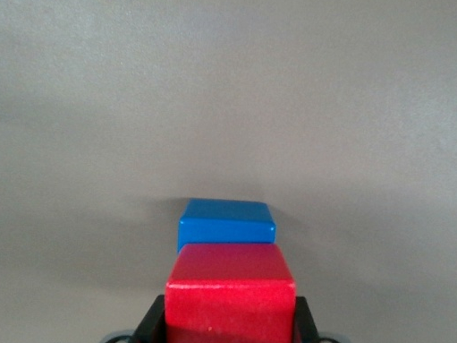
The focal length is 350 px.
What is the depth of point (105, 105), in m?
0.200
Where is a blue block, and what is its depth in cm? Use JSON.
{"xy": [228, 222], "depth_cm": 17.4}
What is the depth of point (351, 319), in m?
0.239
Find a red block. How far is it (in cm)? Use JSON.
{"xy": [228, 319], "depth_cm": 13.0}
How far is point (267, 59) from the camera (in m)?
0.204
